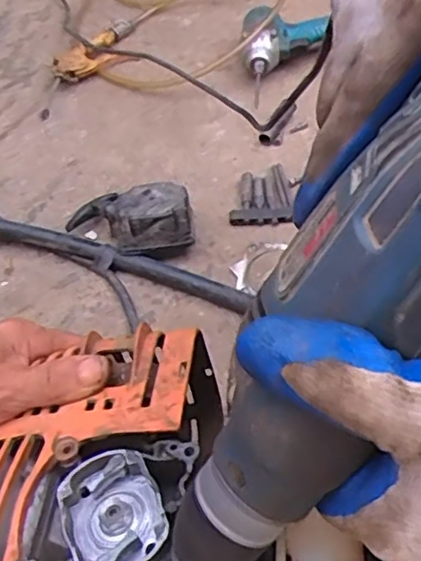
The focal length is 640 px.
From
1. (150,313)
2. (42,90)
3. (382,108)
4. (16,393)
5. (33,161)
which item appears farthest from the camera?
(42,90)

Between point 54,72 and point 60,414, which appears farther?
point 54,72

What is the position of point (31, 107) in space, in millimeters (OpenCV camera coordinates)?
(-264, -255, 938)

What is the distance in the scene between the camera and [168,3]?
42.50 inches

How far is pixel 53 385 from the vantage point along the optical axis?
356mm

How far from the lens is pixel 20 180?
0.835 m

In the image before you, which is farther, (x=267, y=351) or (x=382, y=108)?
(x=382, y=108)

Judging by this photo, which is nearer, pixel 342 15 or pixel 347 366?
pixel 347 366

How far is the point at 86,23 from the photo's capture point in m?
1.072

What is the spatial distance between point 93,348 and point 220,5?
83.4cm

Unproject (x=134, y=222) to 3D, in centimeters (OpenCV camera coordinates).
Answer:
(-8.0, -6.1, 67.2)

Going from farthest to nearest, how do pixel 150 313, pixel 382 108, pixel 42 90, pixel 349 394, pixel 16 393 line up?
pixel 42 90 > pixel 150 313 > pixel 16 393 > pixel 382 108 > pixel 349 394

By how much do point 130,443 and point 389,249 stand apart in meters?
0.198

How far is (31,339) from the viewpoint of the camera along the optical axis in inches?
15.76

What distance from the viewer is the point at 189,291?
26.50 inches

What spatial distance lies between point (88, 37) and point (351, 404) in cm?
95.1

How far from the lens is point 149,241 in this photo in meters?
0.683

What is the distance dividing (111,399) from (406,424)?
0.203 meters

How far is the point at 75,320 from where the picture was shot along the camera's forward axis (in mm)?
669

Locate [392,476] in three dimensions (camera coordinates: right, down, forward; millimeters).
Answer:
(59, 63, 210)

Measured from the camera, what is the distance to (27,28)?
1.084 metres

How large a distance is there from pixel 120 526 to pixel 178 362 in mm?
95

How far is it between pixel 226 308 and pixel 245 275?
4.9cm
